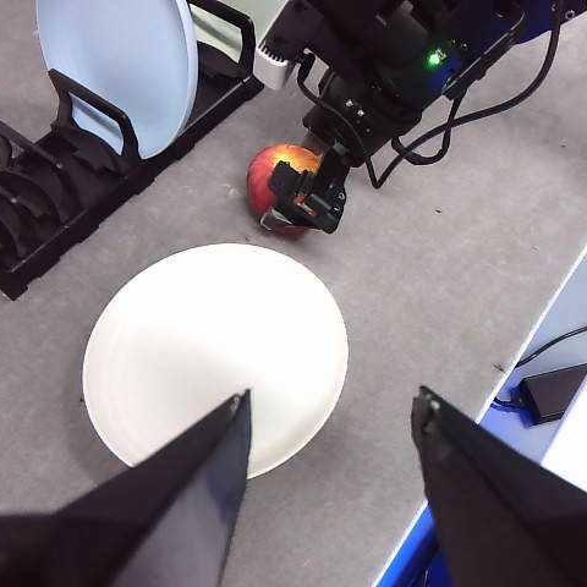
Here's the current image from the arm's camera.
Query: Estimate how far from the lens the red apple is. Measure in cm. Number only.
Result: 47.0
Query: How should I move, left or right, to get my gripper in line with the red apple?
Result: left
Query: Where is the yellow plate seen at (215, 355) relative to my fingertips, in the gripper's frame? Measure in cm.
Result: left: 9.5, down: 13.1 and forward: 28.7
